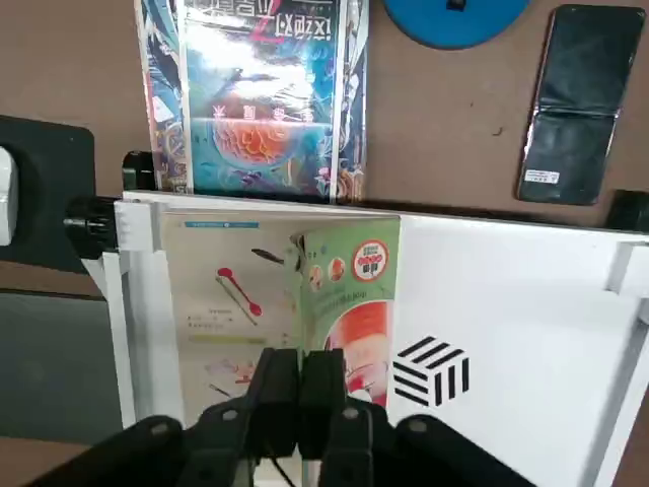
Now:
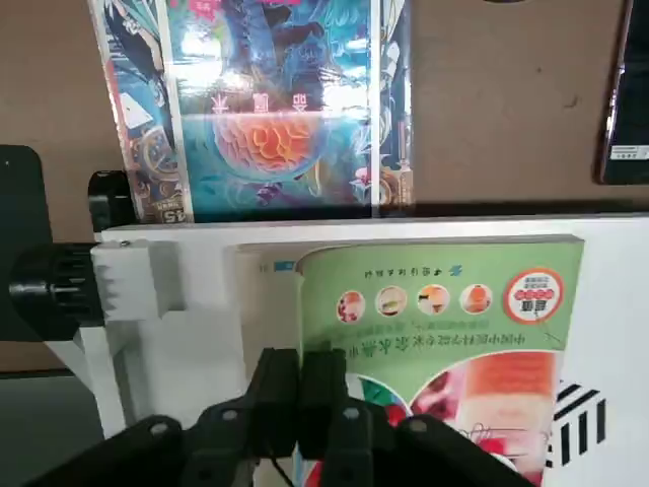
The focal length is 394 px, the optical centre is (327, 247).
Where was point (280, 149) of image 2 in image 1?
[261, 148]
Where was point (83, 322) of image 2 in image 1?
[106, 248]
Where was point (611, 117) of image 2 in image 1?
[527, 146]
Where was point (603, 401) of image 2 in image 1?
[467, 359]
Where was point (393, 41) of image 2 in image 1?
[355, 73]
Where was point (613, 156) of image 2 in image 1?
[527, 178]
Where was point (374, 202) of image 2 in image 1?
[332, 194]
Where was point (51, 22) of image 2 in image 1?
[112, 42]
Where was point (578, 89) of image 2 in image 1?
[503, 122]
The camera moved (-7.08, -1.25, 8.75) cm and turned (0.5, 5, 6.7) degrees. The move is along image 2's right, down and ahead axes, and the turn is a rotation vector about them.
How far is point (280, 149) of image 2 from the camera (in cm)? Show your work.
Same point in image 1: (261, 148)
Lens distortion: small
With the camera's turn undone = (261, 148) rotated by (-0.5, -5, -6.7) degrees = (214, 160)
Shift in x = 214 - 280 = -66 px
Pixels from centre = 214 - 327 = -113 px
Depth = (focal length * move right - pixels from centre * move ahead) / shift = (394 * (-7.08) - (-113) * 8.75) / (-66) = (-2789.52 - (-988.75)) / (-66) = -1800.77 / (-66) = 27.3 cm
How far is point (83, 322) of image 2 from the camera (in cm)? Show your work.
Same point in image 1: (106, 248)
Lens distortion: small
With the camera's turn undone = (106, 248) rotated by (-0.5, -5, -6.7) degrees = (60, 281)
Shift in y = 281 - 322 = -41 px
Pixels from centre = 281 - 247 = 34 px
Depth = (focal length * move down - pixels from centre * move ahead) / shift = (394 * (-1.25) - 34 * 8.75) / (-41) = (-492.5 - 297.5) / (-41) = -790 / (-41) = 19.3 cm
